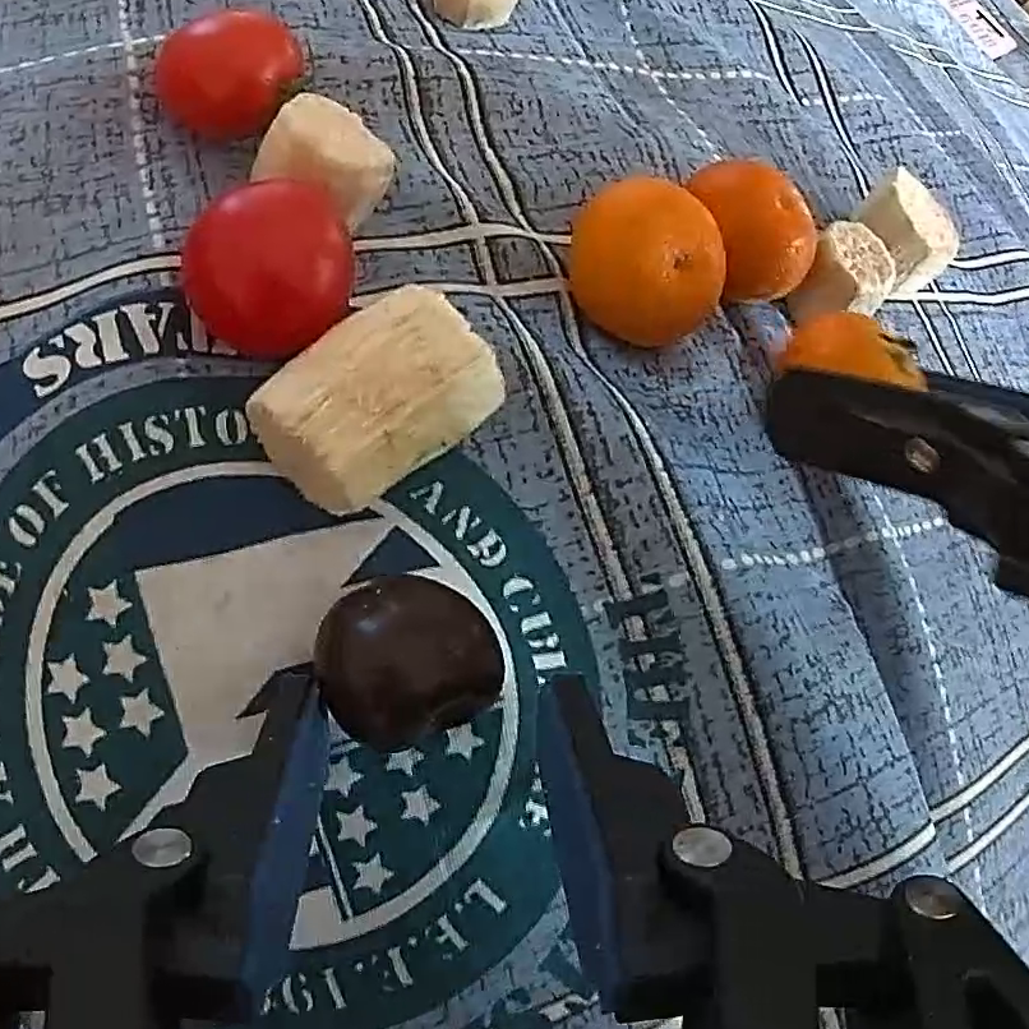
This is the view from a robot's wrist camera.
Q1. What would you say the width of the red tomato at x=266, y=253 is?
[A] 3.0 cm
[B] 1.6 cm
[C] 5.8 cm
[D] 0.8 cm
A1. A

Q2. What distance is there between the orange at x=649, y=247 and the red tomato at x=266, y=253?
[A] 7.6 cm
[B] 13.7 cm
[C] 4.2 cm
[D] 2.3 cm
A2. A

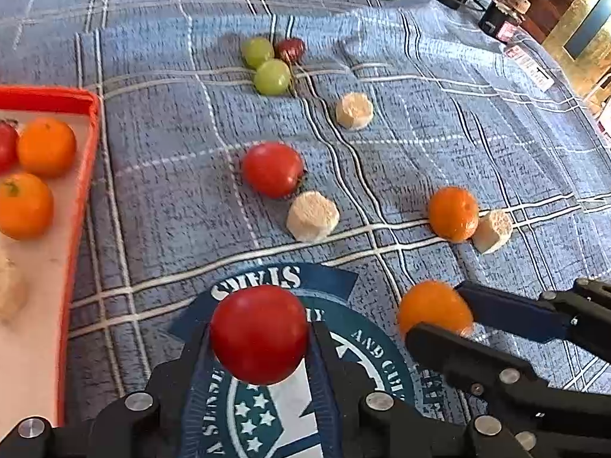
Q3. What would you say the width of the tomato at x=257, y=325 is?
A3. 3.0 cm

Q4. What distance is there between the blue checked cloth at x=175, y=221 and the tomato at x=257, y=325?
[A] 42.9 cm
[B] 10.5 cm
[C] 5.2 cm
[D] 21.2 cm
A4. B

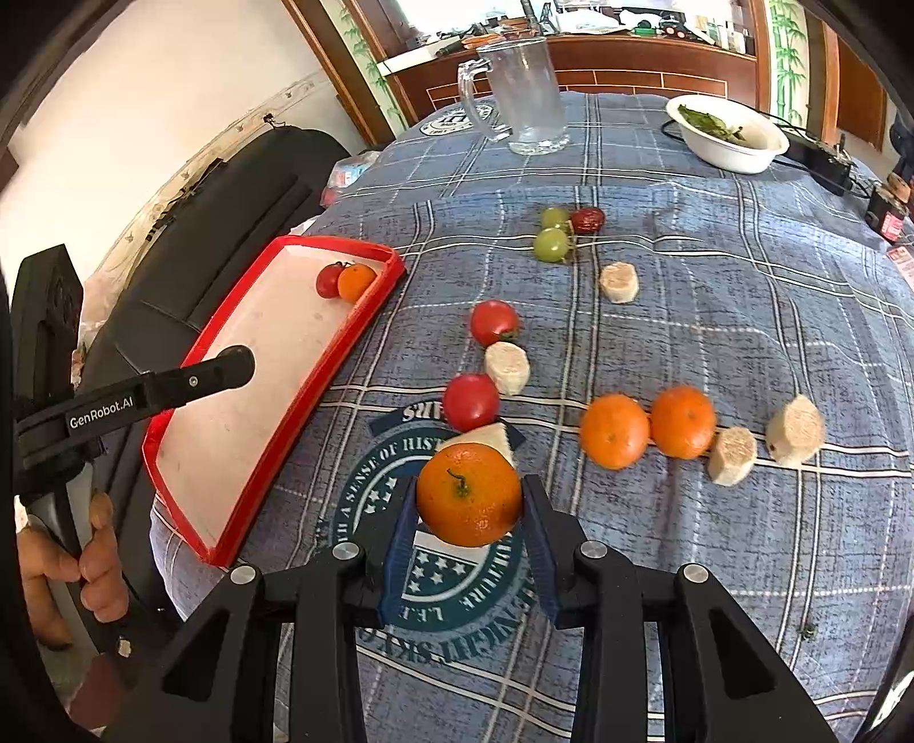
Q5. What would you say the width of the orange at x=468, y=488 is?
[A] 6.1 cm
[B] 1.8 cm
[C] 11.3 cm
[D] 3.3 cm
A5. D

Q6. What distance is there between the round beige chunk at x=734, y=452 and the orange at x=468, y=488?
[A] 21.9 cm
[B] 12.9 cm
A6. B

